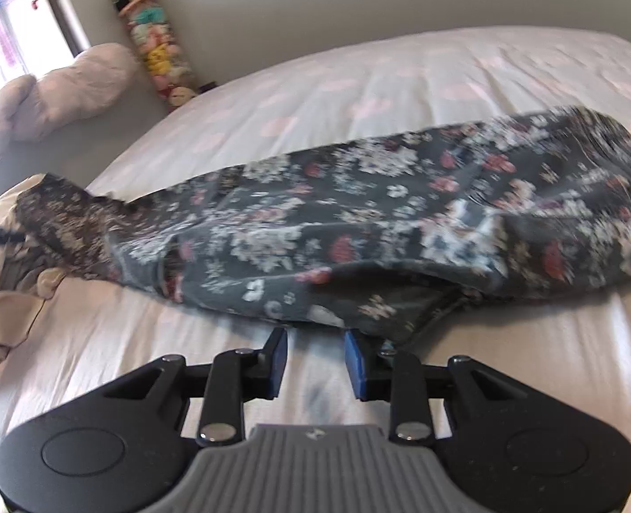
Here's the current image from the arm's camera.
How distant is the surface at (x=177, y=80) from the surface at (x=517, y=257)? Roughly is fine. It's about 2.22 m.
Which object has the greater depth, the surface at (x=144, y=198) or the surface at (x=499, y=225)? The surface at (x=144, y=198) is farther.
Estimate, in the real 3D scene, the distance from the surface at (x=144, y=198) to the surface at (x=433, y=91). Roughly is fine. About 0.47 m, straight-line.
depth of the surface at (x=433, y=91)
Roughly is fine. I'd estimate 0.44 m.
Of the two, the surface at (x=177, y=80) and the surface at (x=517, y=257), which one is farther back? The surface at (x=177, y=80) is deeper.
How much further away from here is the surface at (x=175, y=75) than the surface at (x=363, y=37)? Roughly is fine. 0.25 m more distance.
